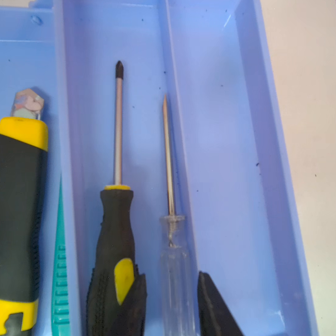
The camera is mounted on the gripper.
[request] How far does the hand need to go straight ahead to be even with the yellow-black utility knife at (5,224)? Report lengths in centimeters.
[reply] 3.6 cm in the pointing direction.
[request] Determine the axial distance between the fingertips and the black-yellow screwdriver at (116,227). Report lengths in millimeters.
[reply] Something like 17 mm.
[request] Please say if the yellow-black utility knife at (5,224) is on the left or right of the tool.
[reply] Left!
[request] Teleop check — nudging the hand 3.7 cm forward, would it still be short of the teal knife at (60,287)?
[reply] No.
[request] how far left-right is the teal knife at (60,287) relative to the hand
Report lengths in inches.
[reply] I'd say 2.6 in to the left.
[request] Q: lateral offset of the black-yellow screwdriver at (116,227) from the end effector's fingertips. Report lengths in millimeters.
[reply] From here, 25 mm to the left.
